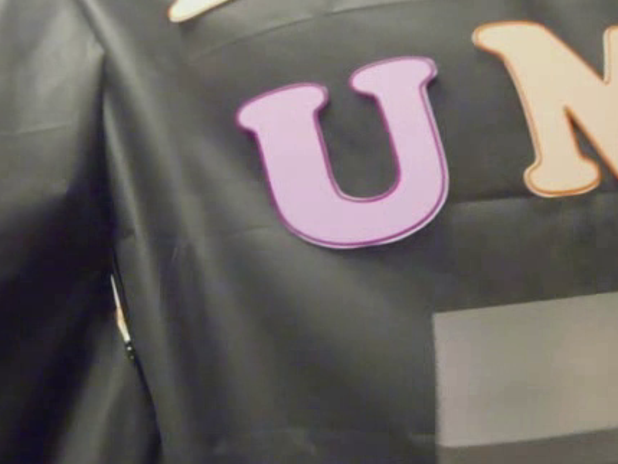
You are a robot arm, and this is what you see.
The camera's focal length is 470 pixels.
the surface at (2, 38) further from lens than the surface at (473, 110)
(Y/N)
Y.
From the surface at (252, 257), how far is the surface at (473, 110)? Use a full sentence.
The estimated distance from the surface at (473, 110) to the surface at (252, 257) is 0.226 m.
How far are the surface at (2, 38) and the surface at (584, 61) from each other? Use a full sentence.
In the real scene, the surface at (2, 38) and the surface at (584, 61) are separated by 0.575 m, point to point.
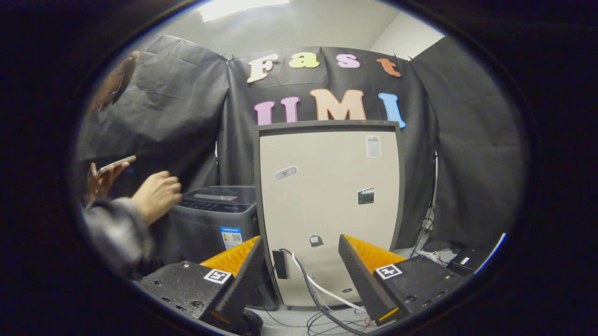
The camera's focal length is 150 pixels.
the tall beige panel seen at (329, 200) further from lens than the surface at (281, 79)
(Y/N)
N.
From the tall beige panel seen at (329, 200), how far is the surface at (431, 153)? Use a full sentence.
The estimated distance from the surface at (431, 153) to the tall beige panel seen at (329, 200) is 1.041 m.
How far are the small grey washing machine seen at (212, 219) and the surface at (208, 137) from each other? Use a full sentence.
In the real scene, the small grey washing machine seen at (212, 219) and the surface at (208, 137) are separated by 0.694 m, point to point.
